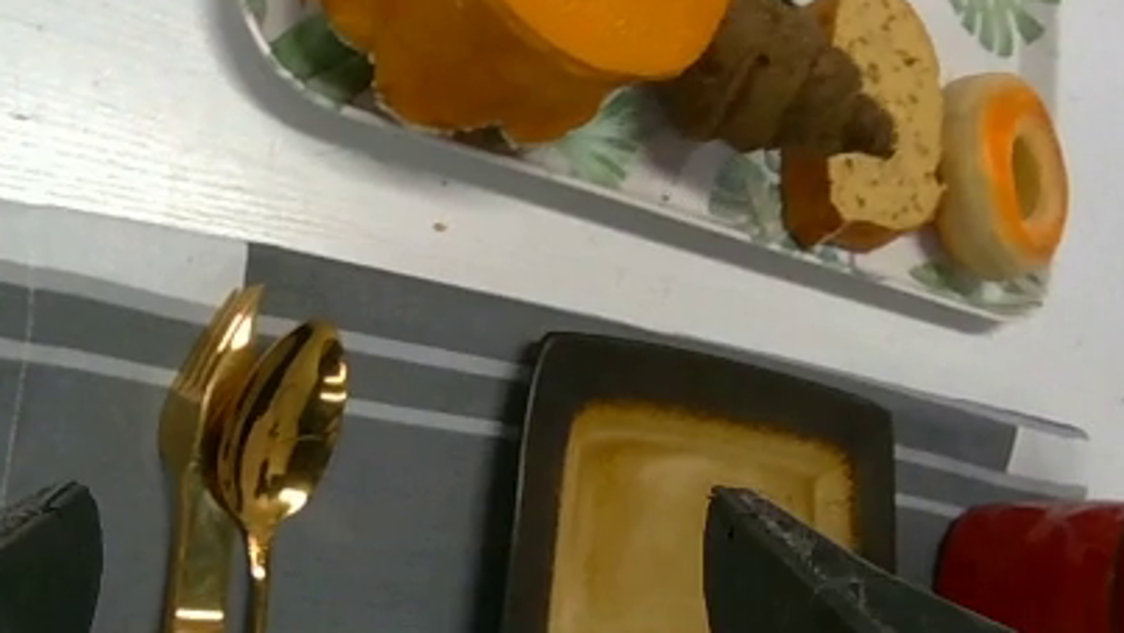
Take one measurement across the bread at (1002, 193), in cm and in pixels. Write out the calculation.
Real size ≈ 9.5 cm
Endpoints: (1002, 73), (1002, 277)
Apparent size = 277 − 73 = 204 px
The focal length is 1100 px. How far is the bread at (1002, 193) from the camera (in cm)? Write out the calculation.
Distance from the camera = focal length × real size ÷ apparent size = 1100 × 9.5 ÷ 204 = 51.2 cm
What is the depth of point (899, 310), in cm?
52.2
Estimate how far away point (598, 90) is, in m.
0.348
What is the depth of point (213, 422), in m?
0.329
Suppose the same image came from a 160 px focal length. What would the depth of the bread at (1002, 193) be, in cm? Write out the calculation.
Distance from the camera = focal length × real size ÷ apparent size = 160 × 9.5 ÷ 204 = 7.5 cm
